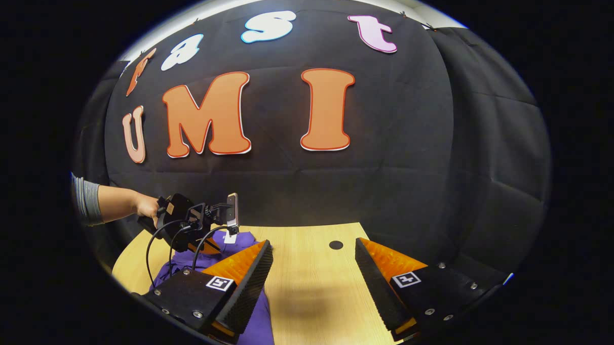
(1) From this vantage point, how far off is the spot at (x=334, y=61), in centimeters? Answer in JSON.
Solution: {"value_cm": 40.7}
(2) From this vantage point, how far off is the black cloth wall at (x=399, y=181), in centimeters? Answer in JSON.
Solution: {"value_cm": 61.5}
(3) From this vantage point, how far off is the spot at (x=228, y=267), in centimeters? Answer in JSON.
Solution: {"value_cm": 8.9}
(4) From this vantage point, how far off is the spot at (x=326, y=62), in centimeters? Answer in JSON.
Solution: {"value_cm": 40.7}
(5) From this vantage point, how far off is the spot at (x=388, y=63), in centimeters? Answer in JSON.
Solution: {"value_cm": 41.3}
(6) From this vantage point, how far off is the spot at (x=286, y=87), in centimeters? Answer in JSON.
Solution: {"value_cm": 43.3}
